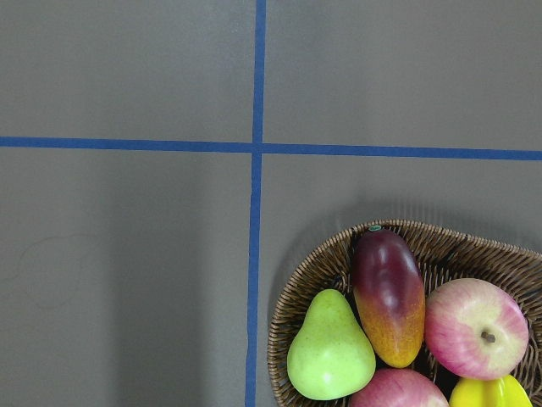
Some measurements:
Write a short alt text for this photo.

A woven basket of colourful fruit sits on a grey surface marked with blue lines.

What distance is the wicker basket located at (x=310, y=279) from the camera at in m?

0.364

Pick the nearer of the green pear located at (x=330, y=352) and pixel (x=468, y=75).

green pear located at (x=330, y=352)

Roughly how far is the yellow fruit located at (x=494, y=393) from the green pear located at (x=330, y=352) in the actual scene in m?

0.138

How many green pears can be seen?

Just one.

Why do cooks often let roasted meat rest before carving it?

Resting helps the meat keep its juices when it is cut.

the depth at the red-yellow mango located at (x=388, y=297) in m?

0.316

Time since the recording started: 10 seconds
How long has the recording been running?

The recording has been running for 10 seconds.

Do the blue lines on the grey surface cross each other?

Yes, they cross.

